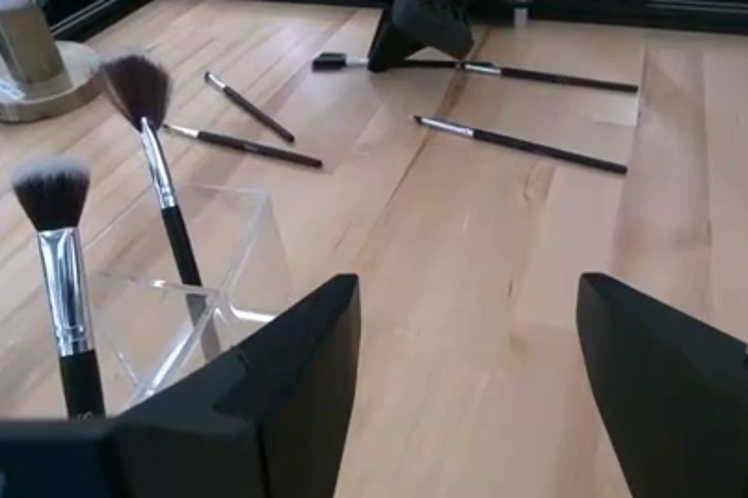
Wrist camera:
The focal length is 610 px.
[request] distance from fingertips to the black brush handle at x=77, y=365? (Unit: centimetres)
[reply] Distance is 17 cm.
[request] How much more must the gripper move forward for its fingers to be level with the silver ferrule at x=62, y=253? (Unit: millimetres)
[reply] About 99 mm, forward only.
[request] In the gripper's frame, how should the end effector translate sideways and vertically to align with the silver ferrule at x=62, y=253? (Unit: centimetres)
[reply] The in-plane displacement from the gripper axis to the silver ferrule at x=62, y=253 amounts to 14 cm left and 4 cm down.
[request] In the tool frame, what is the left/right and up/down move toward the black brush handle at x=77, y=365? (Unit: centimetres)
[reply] The gripper should go 13 cm left and 7 cm down.
